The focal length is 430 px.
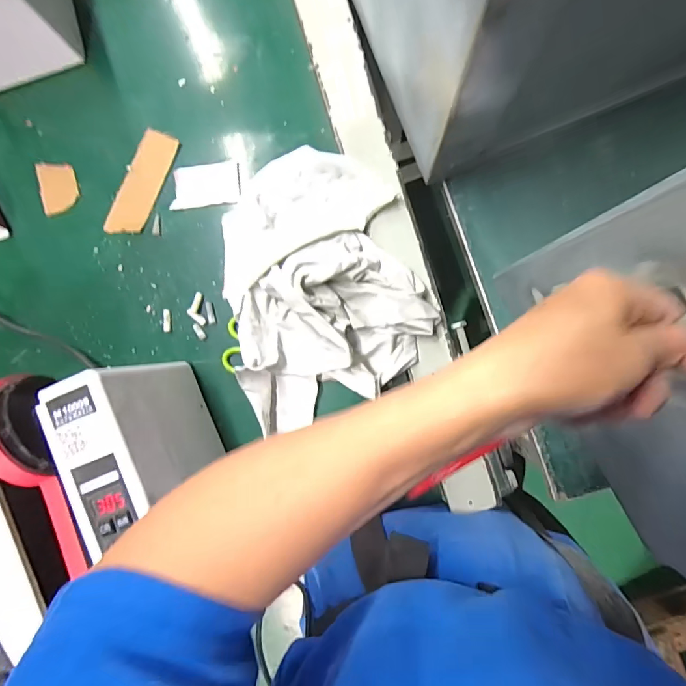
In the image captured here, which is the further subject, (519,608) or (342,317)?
(342,317)

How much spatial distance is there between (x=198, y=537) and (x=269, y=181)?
0.34 m

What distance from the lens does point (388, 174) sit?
1.380ft

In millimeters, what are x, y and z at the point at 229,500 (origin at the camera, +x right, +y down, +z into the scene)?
(-48, 66, 179)

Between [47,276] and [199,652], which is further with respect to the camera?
[47,276]

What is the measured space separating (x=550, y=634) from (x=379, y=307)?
0.26m

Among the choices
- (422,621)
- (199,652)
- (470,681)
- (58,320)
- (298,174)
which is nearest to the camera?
(199,652)

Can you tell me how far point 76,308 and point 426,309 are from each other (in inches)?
14.76

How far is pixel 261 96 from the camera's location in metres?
0.45

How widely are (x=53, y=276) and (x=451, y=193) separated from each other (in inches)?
17.17

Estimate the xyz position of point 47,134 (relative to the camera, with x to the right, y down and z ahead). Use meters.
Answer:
(-0.320, -0.226, 0.463)

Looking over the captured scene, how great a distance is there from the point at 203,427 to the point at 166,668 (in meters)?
0.29

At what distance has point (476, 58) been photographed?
0.24m

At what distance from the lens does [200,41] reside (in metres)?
0.45

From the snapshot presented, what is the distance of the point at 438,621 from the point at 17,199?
56.5 cm

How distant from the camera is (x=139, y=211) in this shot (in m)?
0.45

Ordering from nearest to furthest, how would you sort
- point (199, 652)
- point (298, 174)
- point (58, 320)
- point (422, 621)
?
point (199, 652)
point (422, 621)
point (298, 174)
point (58, 320)

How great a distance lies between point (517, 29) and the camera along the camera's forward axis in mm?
230

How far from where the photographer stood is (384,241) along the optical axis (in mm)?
424

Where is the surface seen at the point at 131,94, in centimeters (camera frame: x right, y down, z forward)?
(-22.4, -26.4, 45.4)

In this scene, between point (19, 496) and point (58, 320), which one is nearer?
point (19, 496)

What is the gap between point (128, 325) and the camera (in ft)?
1.50

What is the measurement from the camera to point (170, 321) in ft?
1.48
